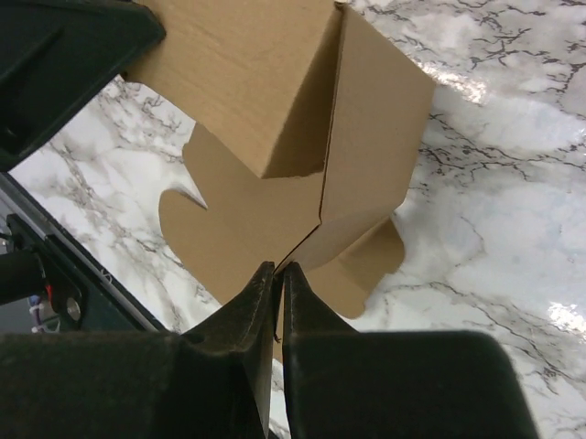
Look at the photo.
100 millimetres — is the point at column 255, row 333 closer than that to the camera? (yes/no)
yes
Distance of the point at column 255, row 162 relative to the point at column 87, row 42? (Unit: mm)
~83 millimetres
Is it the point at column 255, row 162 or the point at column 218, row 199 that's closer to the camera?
The point at column 255, row 162, by the look of it.
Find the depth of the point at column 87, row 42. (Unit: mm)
The camera is 137 millimetres from the point at column 87, row 42.
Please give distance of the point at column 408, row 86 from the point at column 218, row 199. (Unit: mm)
I'd say 176 millimetres.
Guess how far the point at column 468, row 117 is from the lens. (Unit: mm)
I'd say 183 millimetres.
